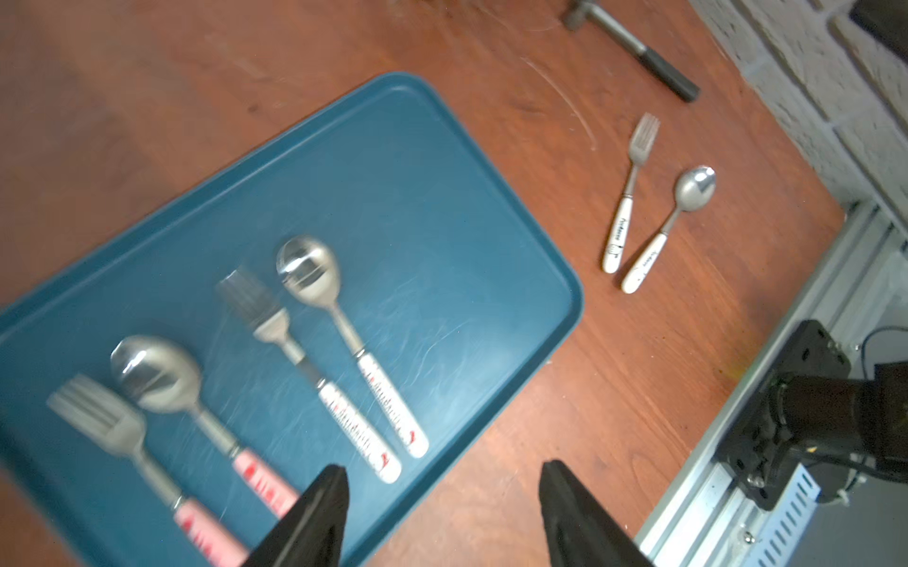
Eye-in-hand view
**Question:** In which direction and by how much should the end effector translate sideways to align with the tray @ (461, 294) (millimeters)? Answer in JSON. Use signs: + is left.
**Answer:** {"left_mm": -12}

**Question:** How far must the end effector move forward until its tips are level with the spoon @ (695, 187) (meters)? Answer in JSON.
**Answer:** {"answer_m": 0.292}

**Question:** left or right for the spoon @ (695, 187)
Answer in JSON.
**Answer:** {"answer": "right"}

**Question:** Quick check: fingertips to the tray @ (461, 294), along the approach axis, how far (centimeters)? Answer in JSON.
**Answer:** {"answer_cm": 18.3}

